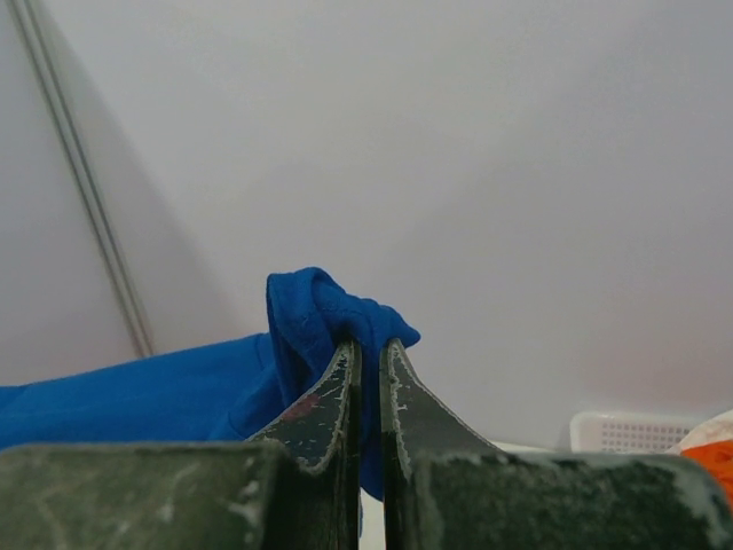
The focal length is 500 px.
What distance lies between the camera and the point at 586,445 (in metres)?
0.748

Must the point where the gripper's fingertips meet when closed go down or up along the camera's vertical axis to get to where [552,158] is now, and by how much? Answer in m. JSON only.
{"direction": "up", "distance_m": 0.177}

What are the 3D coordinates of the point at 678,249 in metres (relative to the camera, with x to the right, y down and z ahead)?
(0.416, -0.034, 0.638)

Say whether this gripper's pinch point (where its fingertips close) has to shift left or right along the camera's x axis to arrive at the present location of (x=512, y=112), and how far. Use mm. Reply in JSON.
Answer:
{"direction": "right", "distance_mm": 191}

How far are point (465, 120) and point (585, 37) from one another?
0.572 feet

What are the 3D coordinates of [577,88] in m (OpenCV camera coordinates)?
(0.264, -0.232, 0.605)

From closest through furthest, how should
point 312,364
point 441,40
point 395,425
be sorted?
1. point 395,425
2. point 312,364
3. point 441,40

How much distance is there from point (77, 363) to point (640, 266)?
102.4 centimetres

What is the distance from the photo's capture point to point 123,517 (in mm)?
32

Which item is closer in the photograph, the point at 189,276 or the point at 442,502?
the point at 442,502

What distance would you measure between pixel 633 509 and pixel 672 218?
0.712m

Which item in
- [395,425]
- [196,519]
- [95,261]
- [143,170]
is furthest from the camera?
[95,261]

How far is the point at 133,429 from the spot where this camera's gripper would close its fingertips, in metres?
0.110

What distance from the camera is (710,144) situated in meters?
0.575

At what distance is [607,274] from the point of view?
2.256ft

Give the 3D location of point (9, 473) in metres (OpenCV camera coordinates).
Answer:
(-0.024, 0.014, 0.034)

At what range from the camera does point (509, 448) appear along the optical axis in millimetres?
854

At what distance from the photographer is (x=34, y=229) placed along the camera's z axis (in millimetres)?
901

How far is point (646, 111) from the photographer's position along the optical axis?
587mm

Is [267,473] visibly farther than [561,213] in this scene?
No

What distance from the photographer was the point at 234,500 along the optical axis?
0.105 feet

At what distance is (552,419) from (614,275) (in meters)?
0.284

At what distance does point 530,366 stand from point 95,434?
712 millimetres

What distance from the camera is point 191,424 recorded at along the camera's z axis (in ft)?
0.618

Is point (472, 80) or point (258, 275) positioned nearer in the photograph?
point (472, 80)

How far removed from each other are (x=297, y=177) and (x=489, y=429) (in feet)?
1.817

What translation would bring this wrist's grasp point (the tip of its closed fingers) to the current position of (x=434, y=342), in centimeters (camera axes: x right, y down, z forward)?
(11.5, 9.4, 69.9)
